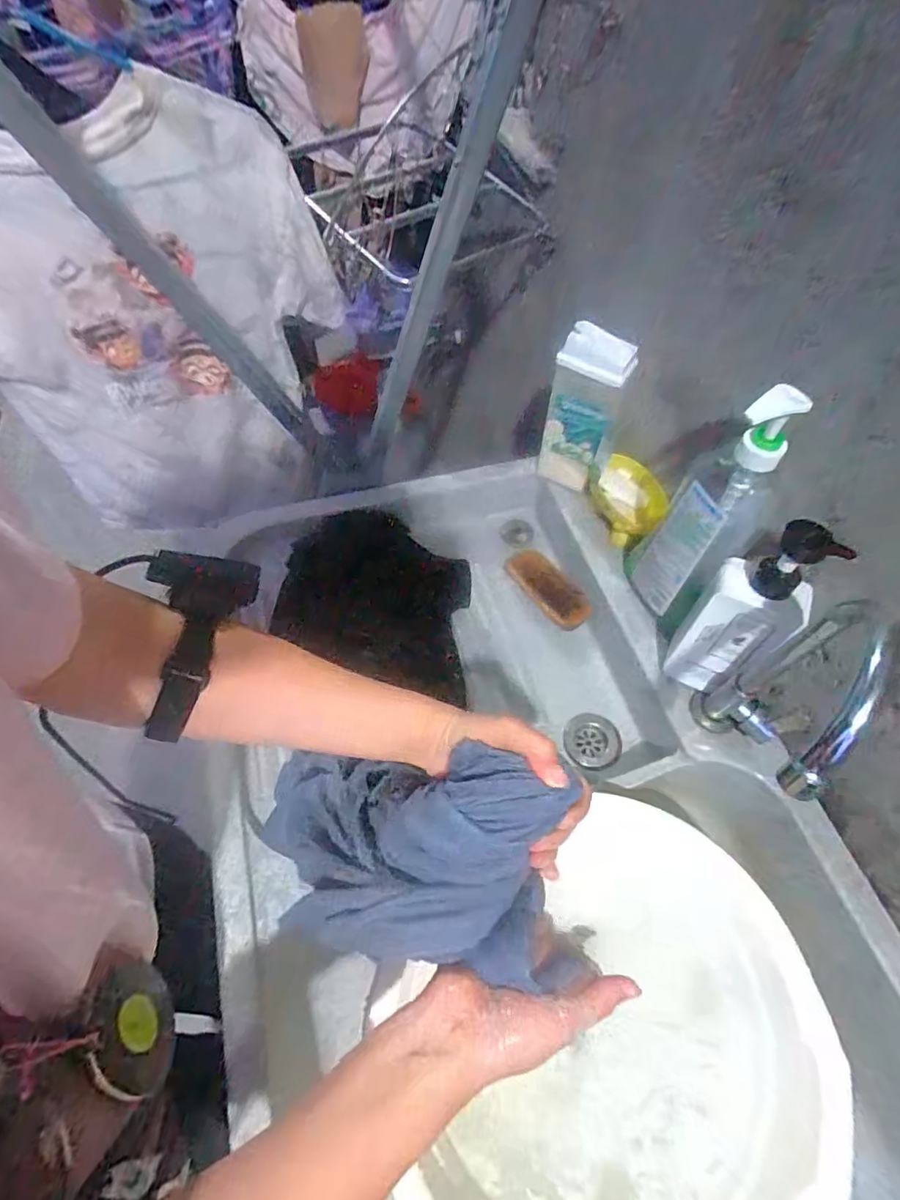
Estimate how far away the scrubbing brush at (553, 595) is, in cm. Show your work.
Opposite edges: (515, 552), (582, 624)
True size across the view ≈ 13.0 cm
Size in the image = √((582 − 515)² + (624 − 552)²) = 98 px
Focal length ≈ 550 px
Distance from the camera = focal length × true size ÷ size in the image = 550 × 13.0 ÷ 98 = 73.0 cm
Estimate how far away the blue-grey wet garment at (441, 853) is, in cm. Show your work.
Opposite edges: (274, 795), (578, 795)
True size across the view ≈ 22.2 cm
Size in the image = 578 − 274 = 304 px
Distance from the camera = focal length × true size ÷ size in the image = 550 × 22.2 ÷ 304 = 40.2 cm
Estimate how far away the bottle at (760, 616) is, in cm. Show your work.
Opposite edges: (820, 523), (694, 692)
True size across the view ≈ 20.0 cm
Size in the image = √((820 − 694)² + (692 − 523)²) = 211 px
Distance from the camera = focal length × true size ÷ size in the image = 550 × 20.0 ÷ 211 = 52.1 cm
